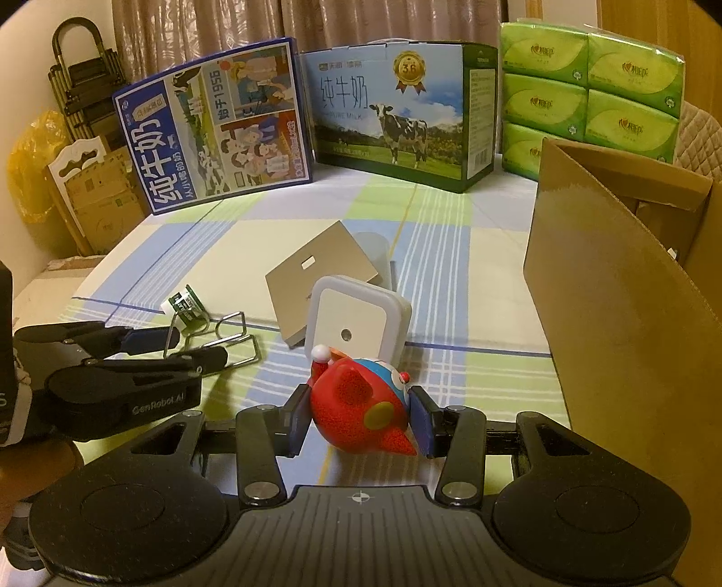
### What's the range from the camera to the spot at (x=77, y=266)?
Roughly 976 mm.

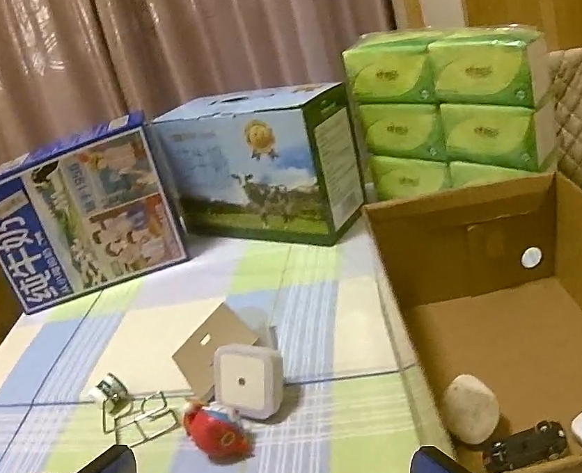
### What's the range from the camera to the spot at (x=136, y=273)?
Roughly 753 mm.

